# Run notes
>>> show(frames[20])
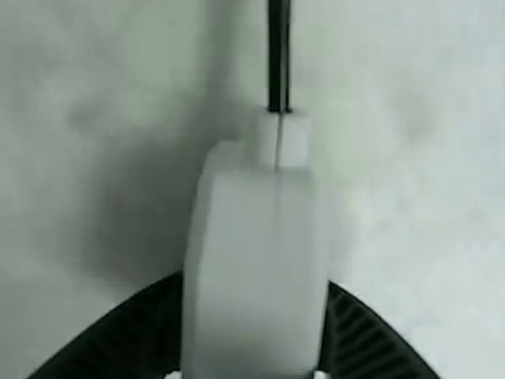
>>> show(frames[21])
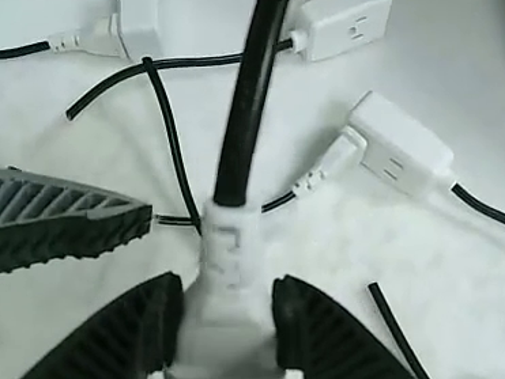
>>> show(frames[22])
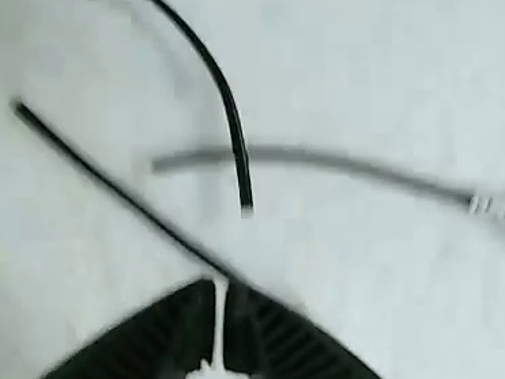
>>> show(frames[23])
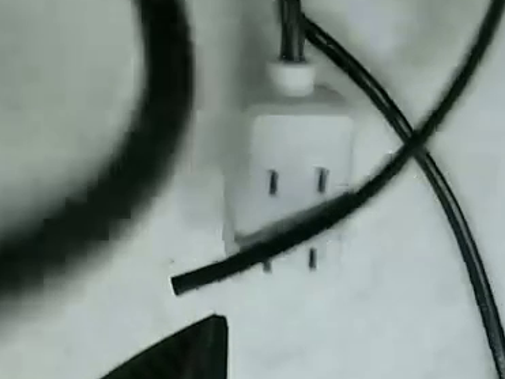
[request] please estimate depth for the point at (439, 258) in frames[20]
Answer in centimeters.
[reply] 12.5 cm
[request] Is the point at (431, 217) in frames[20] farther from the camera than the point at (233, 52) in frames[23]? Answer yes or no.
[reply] no
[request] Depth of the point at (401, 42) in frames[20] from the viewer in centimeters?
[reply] 10.9 cm
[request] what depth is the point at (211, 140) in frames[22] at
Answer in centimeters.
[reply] 24.9 cm
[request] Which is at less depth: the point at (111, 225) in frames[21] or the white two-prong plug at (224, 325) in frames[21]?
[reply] the white two-prong plug at (224, 325) in frames[21]
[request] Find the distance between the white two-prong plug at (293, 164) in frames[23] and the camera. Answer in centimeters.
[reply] 14.1 cm
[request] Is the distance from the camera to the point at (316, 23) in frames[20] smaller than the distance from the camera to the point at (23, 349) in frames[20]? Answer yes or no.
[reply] yes
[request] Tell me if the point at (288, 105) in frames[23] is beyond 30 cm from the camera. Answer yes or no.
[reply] no
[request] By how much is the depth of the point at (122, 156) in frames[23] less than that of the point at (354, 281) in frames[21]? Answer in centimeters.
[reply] 9.7 cm
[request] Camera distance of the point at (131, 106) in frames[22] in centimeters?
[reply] 24.6 cm
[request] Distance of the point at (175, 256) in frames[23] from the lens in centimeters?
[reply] 19.1 cm
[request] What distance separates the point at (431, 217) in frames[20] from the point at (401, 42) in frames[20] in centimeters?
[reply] 3.4 cm
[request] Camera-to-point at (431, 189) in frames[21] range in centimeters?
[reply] 29.9 cm
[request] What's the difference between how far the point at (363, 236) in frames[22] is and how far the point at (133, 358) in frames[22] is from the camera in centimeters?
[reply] 15.7 cm
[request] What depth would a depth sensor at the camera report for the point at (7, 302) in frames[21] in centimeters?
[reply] 25.9 cm
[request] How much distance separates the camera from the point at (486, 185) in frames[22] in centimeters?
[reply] 25.8 cm
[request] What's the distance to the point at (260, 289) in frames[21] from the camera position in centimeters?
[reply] 11.9 cm
